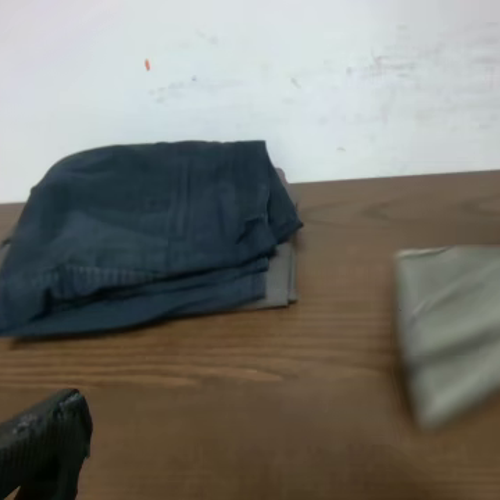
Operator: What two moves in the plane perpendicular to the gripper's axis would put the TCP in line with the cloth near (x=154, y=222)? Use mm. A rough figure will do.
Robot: 141 mm to the left, then 92 mm down
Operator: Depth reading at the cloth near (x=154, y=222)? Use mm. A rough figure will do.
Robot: 427 mm
